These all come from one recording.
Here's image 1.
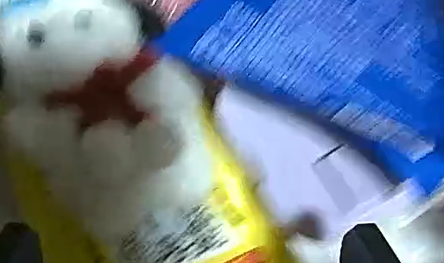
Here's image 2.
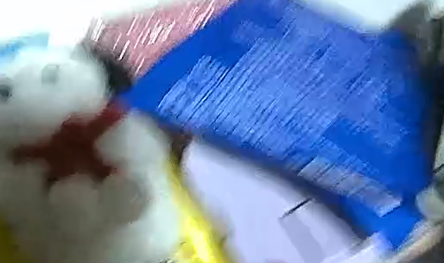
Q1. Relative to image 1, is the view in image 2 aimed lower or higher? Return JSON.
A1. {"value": "higher"}

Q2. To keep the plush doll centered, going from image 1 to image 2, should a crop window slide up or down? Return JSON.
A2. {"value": "down"}

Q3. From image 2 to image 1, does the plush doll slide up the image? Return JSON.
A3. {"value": "yes"}

